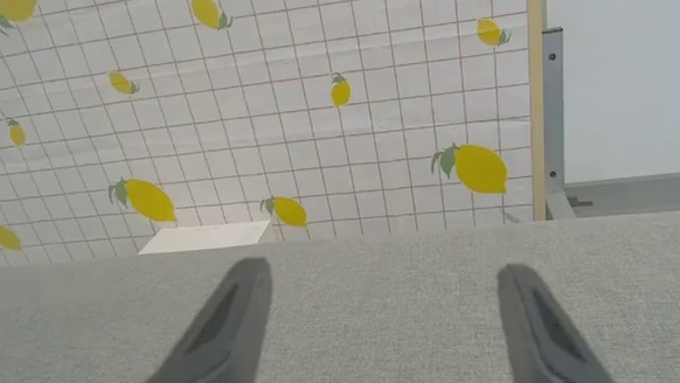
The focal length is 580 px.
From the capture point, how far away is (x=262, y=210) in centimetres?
102.1

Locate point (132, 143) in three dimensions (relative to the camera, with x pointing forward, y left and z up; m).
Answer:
(1.012, 0.353, 0.082)

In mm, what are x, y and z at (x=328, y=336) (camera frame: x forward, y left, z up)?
(331, 5, -85)

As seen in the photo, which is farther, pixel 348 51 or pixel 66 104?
pixel 66 104

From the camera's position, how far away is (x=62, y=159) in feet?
3.45

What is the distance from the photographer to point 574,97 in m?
1.01

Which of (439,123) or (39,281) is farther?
(439,123)

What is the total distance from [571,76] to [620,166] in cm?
19.8

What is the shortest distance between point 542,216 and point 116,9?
0.74m

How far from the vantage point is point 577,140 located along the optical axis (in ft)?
3.42

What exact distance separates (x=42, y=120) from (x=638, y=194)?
1084mm

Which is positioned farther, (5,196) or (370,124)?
(5,196)

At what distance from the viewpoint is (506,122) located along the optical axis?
873 mm

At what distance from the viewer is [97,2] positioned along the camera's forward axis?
91.4 centimetres

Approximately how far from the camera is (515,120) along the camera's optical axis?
2.854ft

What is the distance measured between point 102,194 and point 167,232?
0.453 feet

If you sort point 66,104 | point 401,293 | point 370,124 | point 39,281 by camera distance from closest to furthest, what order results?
point 401,293 < point 39,281 < point 370,124 < point 66,104

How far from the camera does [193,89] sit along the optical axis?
37.34 inches

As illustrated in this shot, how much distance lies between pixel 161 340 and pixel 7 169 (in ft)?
2.90

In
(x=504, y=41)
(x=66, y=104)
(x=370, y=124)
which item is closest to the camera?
(x=504, y=41)

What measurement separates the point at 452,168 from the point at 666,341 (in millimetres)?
655

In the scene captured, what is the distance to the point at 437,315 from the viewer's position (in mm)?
331

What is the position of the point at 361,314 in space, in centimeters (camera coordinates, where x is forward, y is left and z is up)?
(34.6, -1.4, -7.5)
